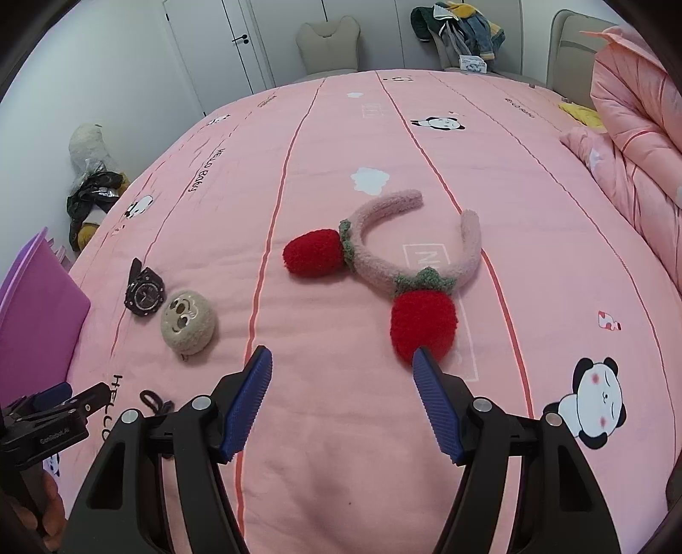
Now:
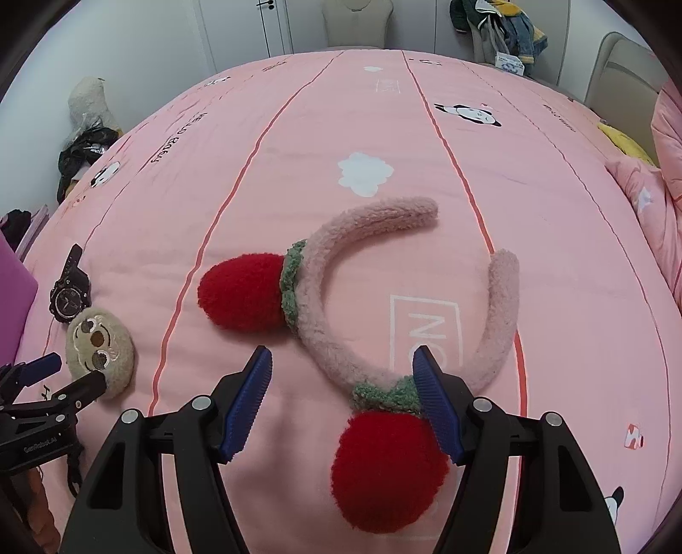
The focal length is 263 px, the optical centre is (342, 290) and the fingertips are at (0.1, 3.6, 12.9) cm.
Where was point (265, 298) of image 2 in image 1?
[332, 248]
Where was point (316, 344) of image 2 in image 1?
[368, 262]
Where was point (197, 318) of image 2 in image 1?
[278, 278]
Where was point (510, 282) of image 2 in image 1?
[472, 223]
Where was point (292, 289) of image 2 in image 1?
[348, 239]
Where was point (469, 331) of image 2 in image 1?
[453, 255]
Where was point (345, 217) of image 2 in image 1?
[367, 205]
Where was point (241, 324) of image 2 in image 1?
[319, 266]
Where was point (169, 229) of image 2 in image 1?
[233, 232]
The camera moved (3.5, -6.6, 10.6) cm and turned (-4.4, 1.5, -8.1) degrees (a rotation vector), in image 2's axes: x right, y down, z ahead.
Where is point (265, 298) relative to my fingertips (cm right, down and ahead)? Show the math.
In image 1: (332, 248)
Lens distortion: small
With the camera's turn undone = (332, 248) rotated by (4.4, -1.5, 8.1) degrees = (332, 225)
Disparity in y = 225 − 298 = -73 px
Pixels from centre = 225 − 290 = -65 px
Depth = (focal length × move down − pixels from centre × move ahead) ÷ disparity = (263 × (-6.6) − (-65) × 10.6) ÷ (-73) = (-1735.8 − (-689)) ÷ (-73) = -1046.8 ÷ (-73) = 14.3 cm
Right of the camera = (x − centre x) × depth ÷ focal length = (265 − 342) × 14.3 ÷ 263 = -4.2 cm
Down from the camera = (y − centre y) × depth ÷ focal length = (298 − 290) × 14.3 ÷ 263 = 0.4 cm
From the fingertips = (right, down, depth) − fingertips = (-4.2, 0.4, 14.3) − (0.1, 3.6, 12.9) = (-4.3, -3.2, 1.4) cm
Between the fingers? no
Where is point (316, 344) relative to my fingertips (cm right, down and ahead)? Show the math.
In image 1: (368, 262)
Lens distortion: small
With the camera's turn undone = (368, 262) rotated by (4.4, -1.5, 8.1) degrees = (366, 245)
Disparity in y = 245 − 344 = -99 px
Pixels from centre = 245 − 290 = -45 px
Depth = (focal length × move down − pixels from centre × move ahead) ÷ disparity = (263 × (-6.6) − (-45) × 10.6) ÷ (-99) = (-1735.8 − (-477)) ÷ (-99) = -1258.8 ÷ (-99) = 12.7 cm
Right of the camera = (x − centre x) × depth ÷ focal length = (316 − 342) × 12.7 ÷ 263 = -1.3 cm
Down from the camera = (y − centre y) × depth ÷ focal length = (344 − 290) × 12.7 ÷ 263 = 2.6 cm
From the fingertips = (right, down, depth) − fingertips = (-1.3, 2.6, 12.7) − (0.1, 3.6, 12.9) = (-1.4, -1.0, -0.2) cm
Between the fingers? maybe
